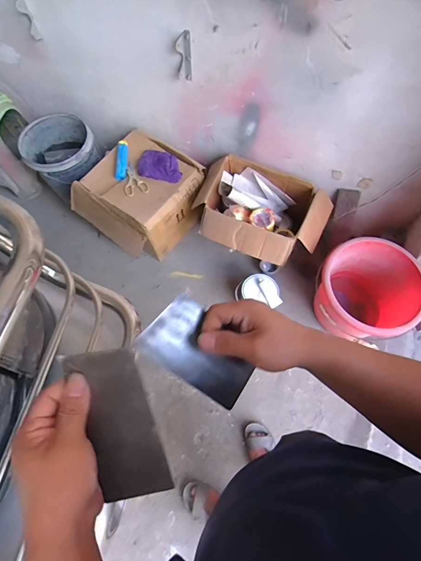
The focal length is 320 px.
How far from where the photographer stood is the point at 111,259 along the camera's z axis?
1.56m

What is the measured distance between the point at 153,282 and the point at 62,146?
32.31 inches

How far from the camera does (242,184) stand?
146.6 centimetres

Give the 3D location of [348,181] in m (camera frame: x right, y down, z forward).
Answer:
(0.578, -0.419, 1.323)

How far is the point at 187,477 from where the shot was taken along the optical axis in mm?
1165

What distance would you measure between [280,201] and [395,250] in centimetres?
51.5

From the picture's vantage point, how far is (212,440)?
4.124 feet

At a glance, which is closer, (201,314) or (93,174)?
(201,314)

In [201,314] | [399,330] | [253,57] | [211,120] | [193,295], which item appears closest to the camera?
[201,314]

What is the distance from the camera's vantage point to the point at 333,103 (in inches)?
41.26

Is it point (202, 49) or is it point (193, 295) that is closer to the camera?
point (202, 49)

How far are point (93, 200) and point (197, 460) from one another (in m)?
1.11

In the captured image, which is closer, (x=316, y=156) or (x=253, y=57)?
(x=253, y=57)

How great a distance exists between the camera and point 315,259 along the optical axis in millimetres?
1540

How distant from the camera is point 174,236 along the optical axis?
5.057ft

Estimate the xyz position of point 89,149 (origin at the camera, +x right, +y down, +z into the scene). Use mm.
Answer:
(-550, -595, 1462)

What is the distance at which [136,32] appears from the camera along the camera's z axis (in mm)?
1137

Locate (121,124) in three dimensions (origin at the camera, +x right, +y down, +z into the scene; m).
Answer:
(-0.446, -0.783, 1.605)

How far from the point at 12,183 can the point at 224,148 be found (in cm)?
110.3

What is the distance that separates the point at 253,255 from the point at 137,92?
87.6 cm

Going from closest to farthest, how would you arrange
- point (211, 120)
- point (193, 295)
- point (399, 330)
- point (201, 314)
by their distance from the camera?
point (201, 314) < point (399, 330) < point (211, 120) < point (193, 295)

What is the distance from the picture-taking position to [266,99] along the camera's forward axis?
3.682ft

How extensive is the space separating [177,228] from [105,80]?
2.355 ft
